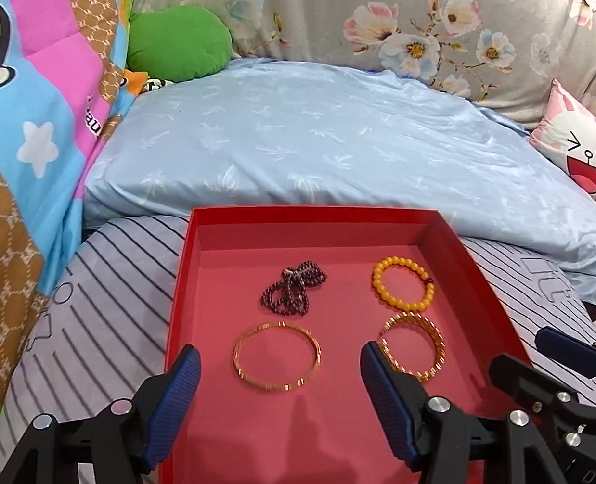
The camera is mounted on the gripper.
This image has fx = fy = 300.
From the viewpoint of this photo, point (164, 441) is 2.5 in away.
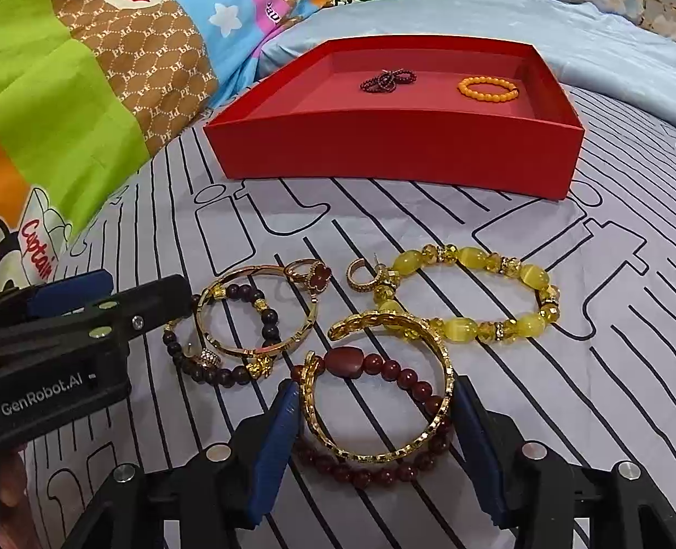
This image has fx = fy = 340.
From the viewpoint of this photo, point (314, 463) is 4.4 in away.
